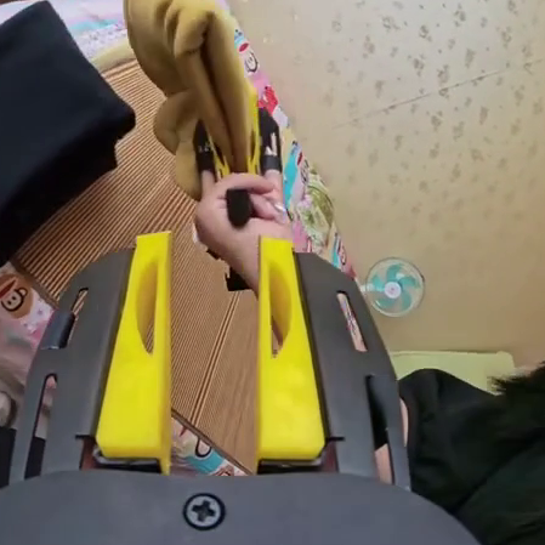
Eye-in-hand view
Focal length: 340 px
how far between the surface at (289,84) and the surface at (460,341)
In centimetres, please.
The distance is about 276.5 cm.
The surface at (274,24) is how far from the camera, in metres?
Depth: 1.699 m.
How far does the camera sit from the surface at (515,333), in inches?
About 113.6 in from the camera.
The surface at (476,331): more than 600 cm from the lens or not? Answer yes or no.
No.
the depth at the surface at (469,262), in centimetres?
That's 251.3 cm.
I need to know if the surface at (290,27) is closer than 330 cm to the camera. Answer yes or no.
Yes.
